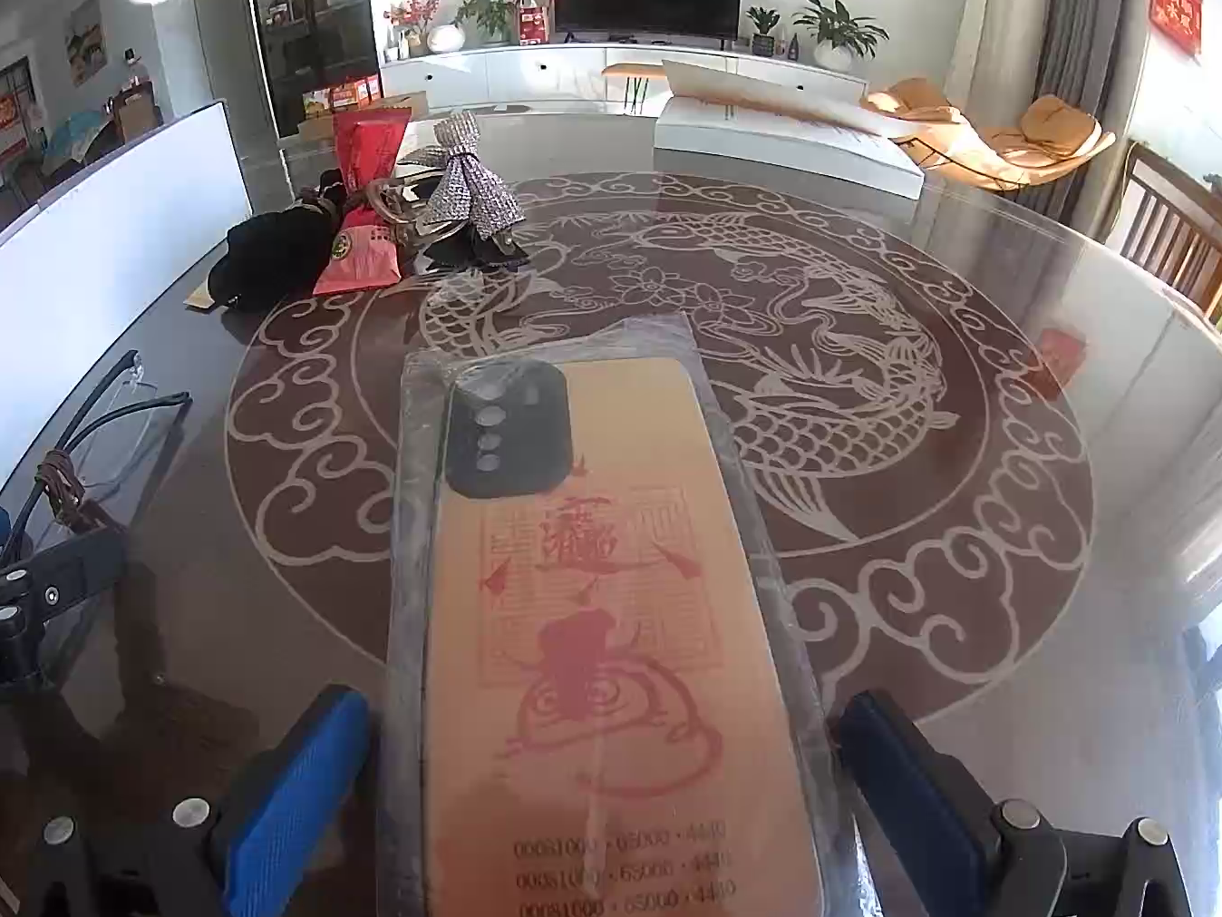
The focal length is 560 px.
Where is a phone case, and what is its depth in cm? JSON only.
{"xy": [615, 815], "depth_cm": 9.4}
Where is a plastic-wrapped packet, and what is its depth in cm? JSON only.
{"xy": [625, 882], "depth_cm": 8.6}
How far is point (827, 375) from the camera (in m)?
0.183
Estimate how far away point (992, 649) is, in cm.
12.1
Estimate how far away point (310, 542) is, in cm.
14.1
